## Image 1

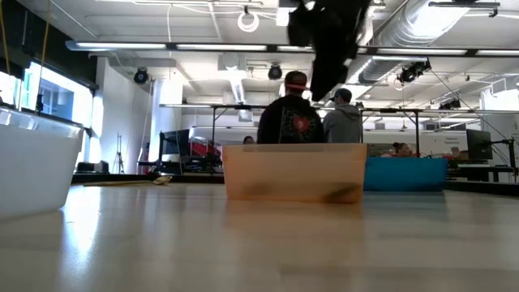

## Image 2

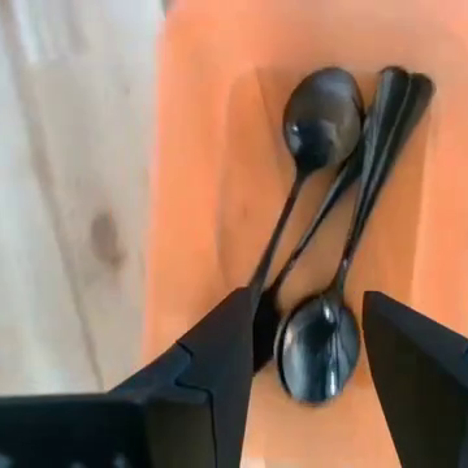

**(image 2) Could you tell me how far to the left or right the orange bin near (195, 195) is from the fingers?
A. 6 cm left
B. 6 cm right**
A

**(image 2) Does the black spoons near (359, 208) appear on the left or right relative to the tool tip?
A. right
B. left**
A

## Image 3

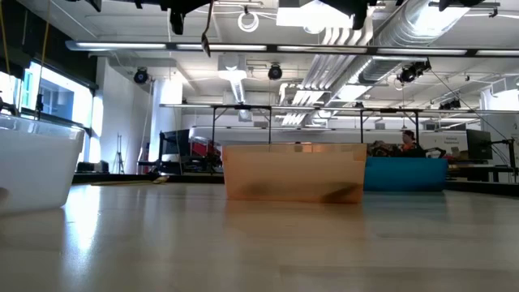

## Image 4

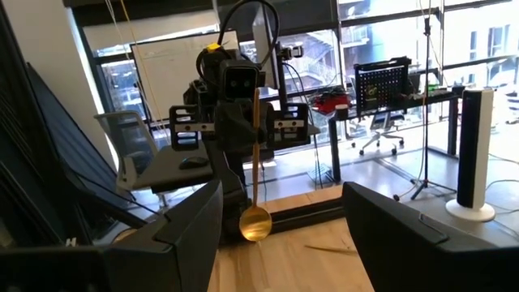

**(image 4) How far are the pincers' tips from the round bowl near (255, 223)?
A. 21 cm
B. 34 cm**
A

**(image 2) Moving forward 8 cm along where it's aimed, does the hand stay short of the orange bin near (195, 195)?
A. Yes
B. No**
A

